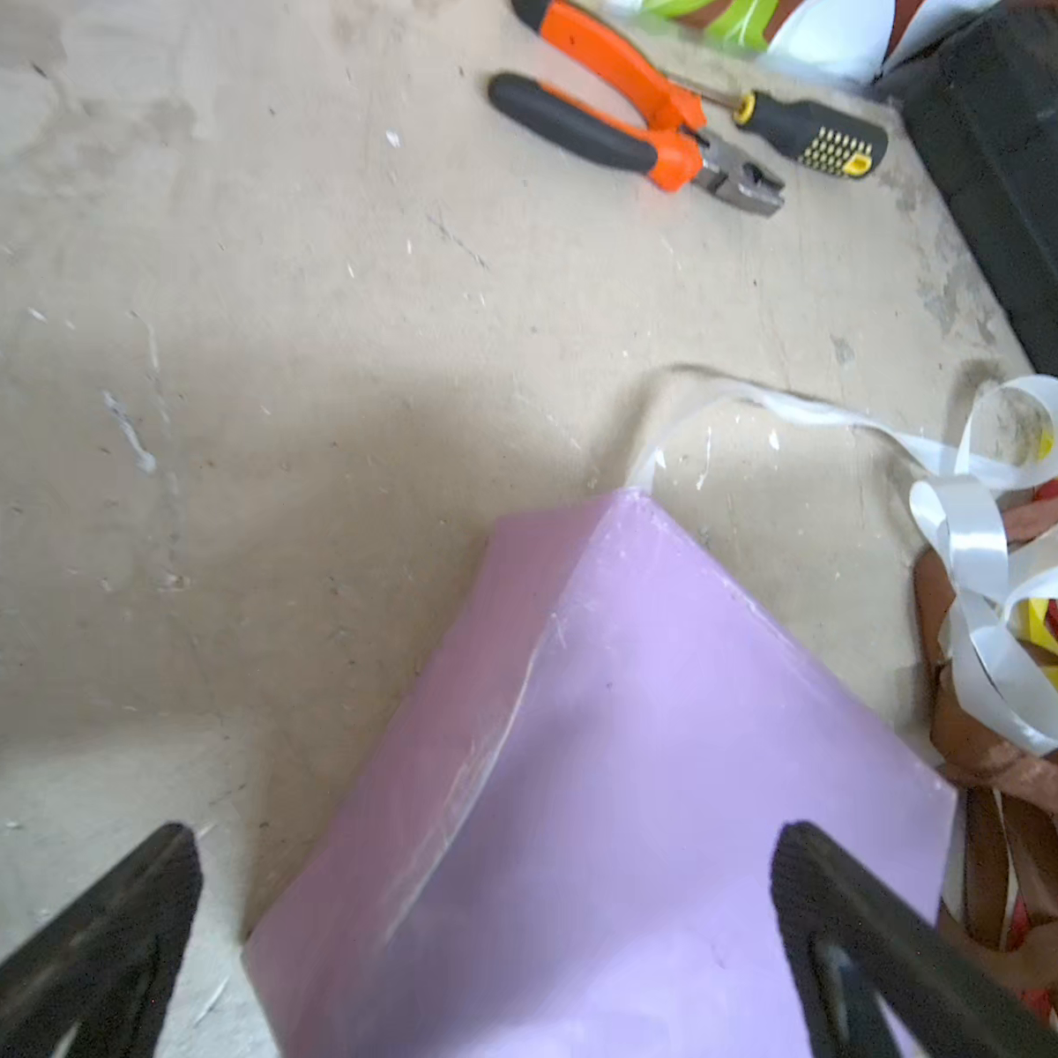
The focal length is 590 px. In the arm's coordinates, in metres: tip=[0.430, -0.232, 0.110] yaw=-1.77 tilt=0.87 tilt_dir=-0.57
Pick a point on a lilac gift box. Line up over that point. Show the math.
Lilac gift box: at (542, 964)
Going straight down, the gripper lands at: (372, 802)
Offset right in the picture ≈ 0.015 m
Offset up in the picture ≈ -0.019 m
Picture right, in the arm's axes = (cos(yaw), sin(yaw)) = (cos(-1.77), sin(-1.77)) = (-0.198, -0.980)
Picture up, in the arm's axes = (-sin(yaw), cos(yaw)) = (0.980, -0.198)
Move = offset right * picture right + offset up * picture up = 0.015 * (-0.198, -0.980) + (-0.019) * (0.980, -0.198) = (-0.022, -0.011) m
New position = tip + move = (0.430, -0.232) + (-0.022, -0.011) = (0.408, -0.243) m
Distance to move = sqrt((-0.022)^2 + (-0.011)^2) = 0.025 m
Lined up to begin with (within 0.02 m)? 0.025 >= 0.02, so no
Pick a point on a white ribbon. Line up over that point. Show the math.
White ribbon: at (1007, 692)
Going straight down, the gripper lands at: (372, 802)
Offset right in the picture ≈ 0.302 m
Offset up in the picture ≈ 0.034 m
Picture right, in the arm's axes = (cos(yaw), sin(yaw)) = (cos(-1.77), sin(-1.77)) = (-0.198, -0.980)
Picture up, in the arm's axes = (-sin(yaw), cos(yaw)) = (0.980, -0.198)
Move = offset right * picture right + offset up * picture up = 0.302 * (-0.198, -0.980) + 0.034 * (0.980, -0.198) = (-0.026, -0.303) m
New position = tip + move = (0.430, -0.232) + (-0.026, -0.303) = (0.404, -0.535) m
Distance to move = sqrt((-0.026)^2 + (-0.303)^2) = 0.304 m
Lined up to begin with (within 0.02 m)? 0.304 >= 0.02, so no
